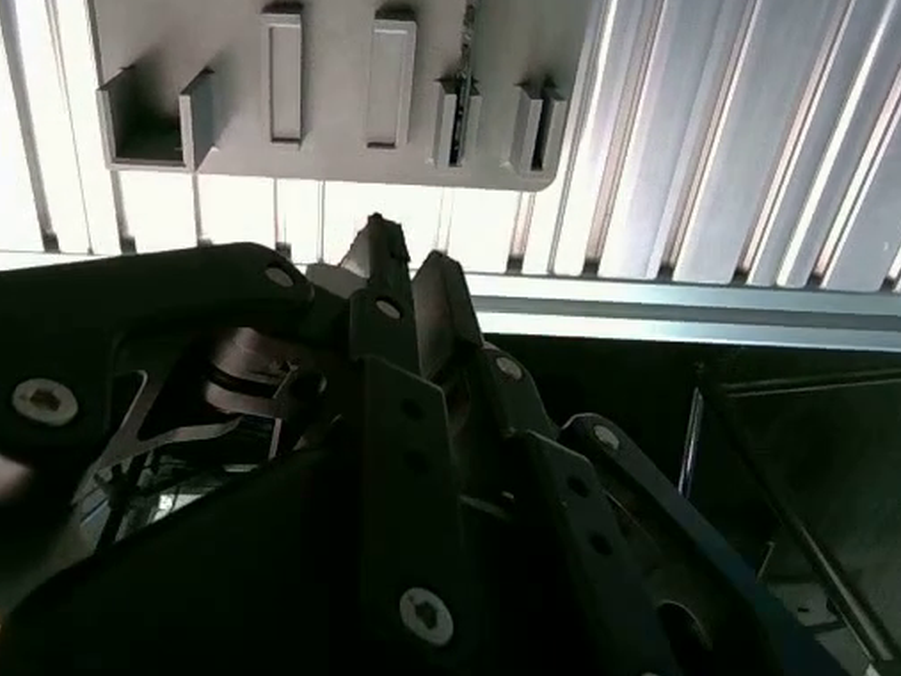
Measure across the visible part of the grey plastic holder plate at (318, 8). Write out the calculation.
Actual span ~ 20.9 cm
Edge pixels: (98, 45), (580, 45)
Span in the image = 580 - 98 = 482 px
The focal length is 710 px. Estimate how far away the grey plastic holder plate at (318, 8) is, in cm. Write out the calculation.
Depth = focal length * actual span / span in the image = 710 * 20.9 / 482 = 30.8 cm
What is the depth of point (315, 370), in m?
0.114
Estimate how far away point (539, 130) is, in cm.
30.6
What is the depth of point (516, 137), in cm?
31.4
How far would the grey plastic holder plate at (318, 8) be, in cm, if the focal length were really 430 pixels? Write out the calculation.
Depth = focal length * actual span / span in the image = 430 * 20.9 / 482 = 18.6 cm
